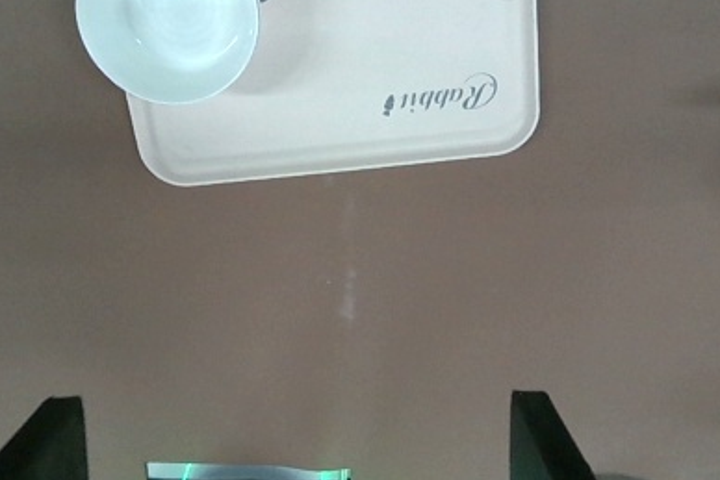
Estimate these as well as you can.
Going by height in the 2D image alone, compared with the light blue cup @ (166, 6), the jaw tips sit lower.
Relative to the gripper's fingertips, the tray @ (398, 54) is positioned 5 centimetres right, 9 centimetres up and 38 centimetres forward.
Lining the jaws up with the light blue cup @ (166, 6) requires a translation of 12 centimetres left and 12 centimetres up.
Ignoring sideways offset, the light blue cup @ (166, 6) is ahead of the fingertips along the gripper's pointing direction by 36 centimetres.
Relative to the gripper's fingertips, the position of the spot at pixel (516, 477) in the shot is lower.
